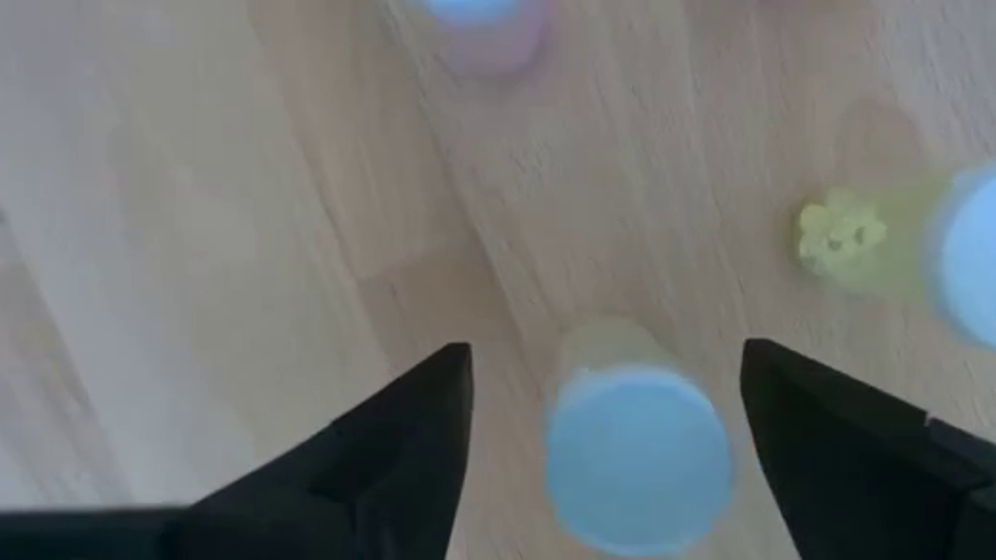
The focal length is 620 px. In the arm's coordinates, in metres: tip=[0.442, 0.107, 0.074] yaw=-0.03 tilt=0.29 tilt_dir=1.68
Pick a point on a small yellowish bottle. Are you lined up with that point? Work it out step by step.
Small yellowish bottle: pixel (637, 448)
Spot straight below the gripper: (617, 372)
Error right in the picture: about 0.001 m
Error up in the picture: about -0.005 m
Picture right, in the arm's axes = (cos(yaw), sin(yaw)) = (cos(-0.03), sin(-0.03)) = (1.000, -0.030)
Picture up, in the arm's axes = (-sin(yaw), cos(yaw)) = (0.030, 1.000)
Move = error right * picture right + error up * picture up = 0.001 * (1.000, -0.030) + (-0.005) * (0.030, 1.000) = (0.001, -0.005) m
Goal = tip + move = (0.442, 0.107) + (0.001, -0.005) = (0.443, 0.102) m
Distance to move = sqrt(0.001^2 + (-0.005)^2) = 0.005 m
Lined up (within 0.02 m)? 0.005 < 0.02, so yes
